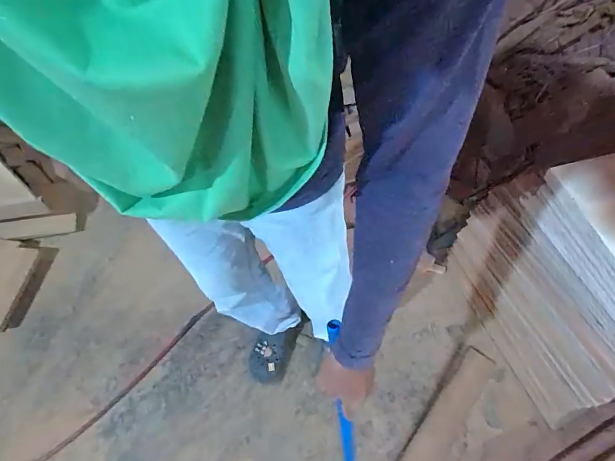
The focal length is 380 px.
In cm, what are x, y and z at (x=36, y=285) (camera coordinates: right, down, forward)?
(-90.9, 19.3, 139.3)

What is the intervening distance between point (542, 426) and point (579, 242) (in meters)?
0.652

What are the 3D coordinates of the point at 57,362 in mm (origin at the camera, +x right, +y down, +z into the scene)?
(-785, 427, 1282)

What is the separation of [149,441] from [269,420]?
13.92 inches

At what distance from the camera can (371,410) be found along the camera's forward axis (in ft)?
3.748

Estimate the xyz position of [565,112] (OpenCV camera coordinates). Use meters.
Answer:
(1.080, -0.490, 1.494)

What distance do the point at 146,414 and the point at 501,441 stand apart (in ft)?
3.526

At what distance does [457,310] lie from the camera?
1.259 m

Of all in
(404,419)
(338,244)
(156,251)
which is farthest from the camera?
(156,251)

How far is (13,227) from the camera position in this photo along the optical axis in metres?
1.431

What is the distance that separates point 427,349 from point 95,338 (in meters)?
1.096

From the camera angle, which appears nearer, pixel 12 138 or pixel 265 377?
pixel 265 377

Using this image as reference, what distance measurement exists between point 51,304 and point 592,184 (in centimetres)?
162.9

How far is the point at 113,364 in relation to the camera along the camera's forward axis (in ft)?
4.103

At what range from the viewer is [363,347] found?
0.429 meters

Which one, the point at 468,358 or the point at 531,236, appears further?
the point at 468,358

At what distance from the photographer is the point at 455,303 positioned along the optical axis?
127.1cm

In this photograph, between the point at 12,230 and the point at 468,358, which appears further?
the point at 12,230

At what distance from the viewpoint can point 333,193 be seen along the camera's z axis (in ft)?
1.853

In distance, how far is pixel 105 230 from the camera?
4.666 feet

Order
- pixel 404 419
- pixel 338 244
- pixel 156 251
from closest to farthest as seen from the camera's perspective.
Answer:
pixel 338 244 → pixel 404 419 → pixel 156 251

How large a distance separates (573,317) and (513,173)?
1.425 ft

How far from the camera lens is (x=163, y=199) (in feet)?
1.052
